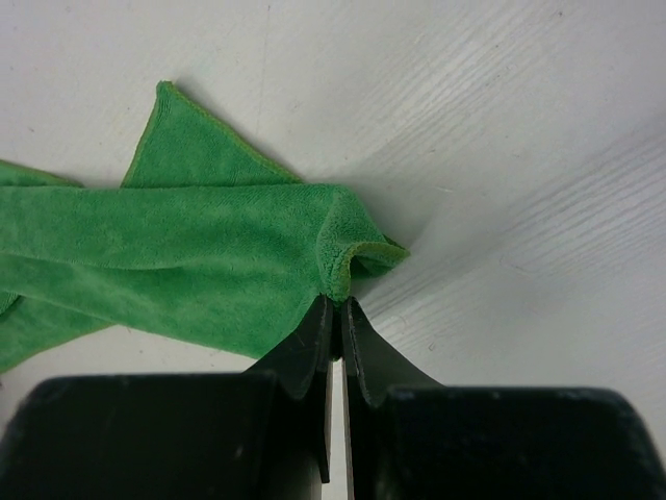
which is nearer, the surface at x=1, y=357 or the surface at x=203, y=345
the surface at x=203, y=345
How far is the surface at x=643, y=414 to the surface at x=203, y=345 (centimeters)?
25.6 cm
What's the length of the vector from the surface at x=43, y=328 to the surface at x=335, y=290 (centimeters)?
31.0 cm
